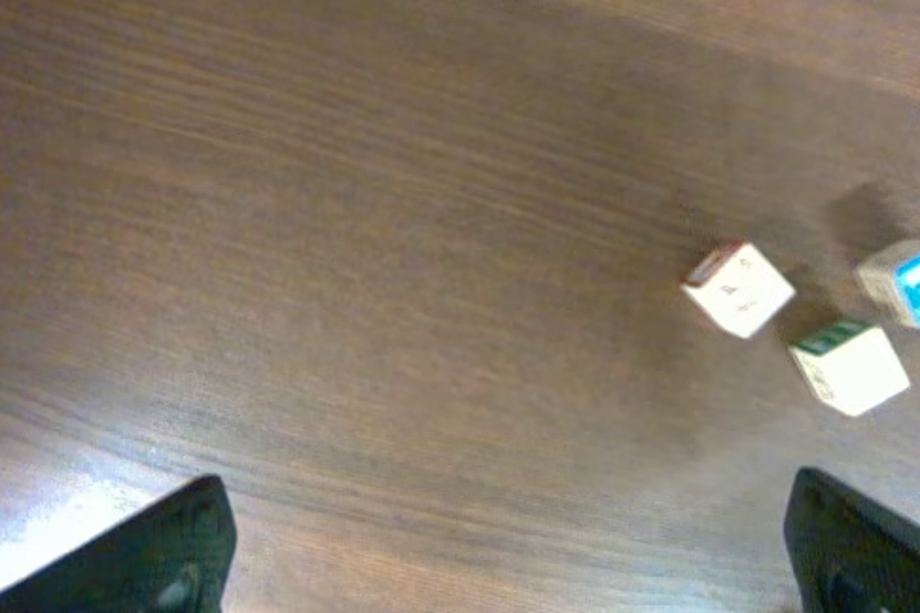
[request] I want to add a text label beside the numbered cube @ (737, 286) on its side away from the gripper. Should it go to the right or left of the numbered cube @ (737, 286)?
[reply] Right.
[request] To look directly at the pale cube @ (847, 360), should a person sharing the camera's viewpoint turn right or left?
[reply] Right.
